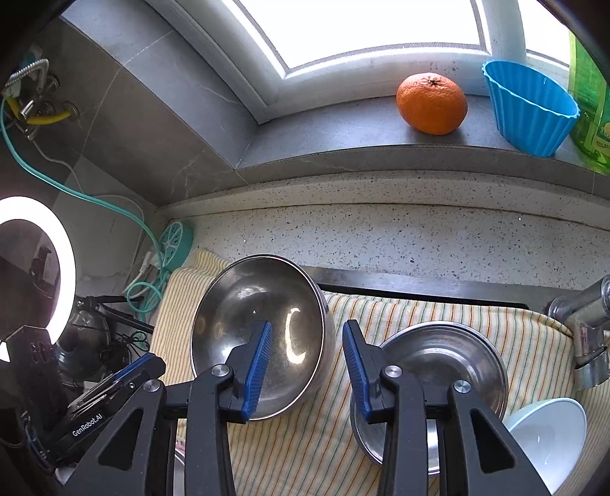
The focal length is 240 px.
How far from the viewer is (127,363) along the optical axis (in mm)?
428

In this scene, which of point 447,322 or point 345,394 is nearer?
point 447,322

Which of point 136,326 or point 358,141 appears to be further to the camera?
point 136,326

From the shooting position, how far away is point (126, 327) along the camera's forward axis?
0.491m

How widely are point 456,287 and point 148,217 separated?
25.73 inches

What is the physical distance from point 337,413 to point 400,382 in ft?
0.502

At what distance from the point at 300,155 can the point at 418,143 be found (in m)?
0.139

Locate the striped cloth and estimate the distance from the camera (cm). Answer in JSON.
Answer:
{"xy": [305, 450], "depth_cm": 18.2}

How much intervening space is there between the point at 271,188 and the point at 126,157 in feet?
1.010

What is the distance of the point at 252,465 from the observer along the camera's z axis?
197 millimetres

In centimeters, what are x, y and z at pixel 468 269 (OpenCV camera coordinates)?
(17.4, 0.4, 21.2)

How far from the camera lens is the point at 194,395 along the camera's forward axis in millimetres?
62

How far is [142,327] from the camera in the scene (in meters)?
0.360

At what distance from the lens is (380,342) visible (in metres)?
0.200

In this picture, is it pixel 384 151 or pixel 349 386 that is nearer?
pixel 349 386

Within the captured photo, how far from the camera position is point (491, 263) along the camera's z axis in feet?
0.657

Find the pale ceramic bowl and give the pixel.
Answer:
(545,439)

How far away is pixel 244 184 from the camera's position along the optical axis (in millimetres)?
353

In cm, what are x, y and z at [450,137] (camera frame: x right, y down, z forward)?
(14.6, -12.9, 18.2)

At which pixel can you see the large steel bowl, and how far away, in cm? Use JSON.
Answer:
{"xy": [281, 306], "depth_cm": 20.9}

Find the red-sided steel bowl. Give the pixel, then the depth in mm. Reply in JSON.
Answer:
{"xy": [442, 366], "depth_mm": 143}
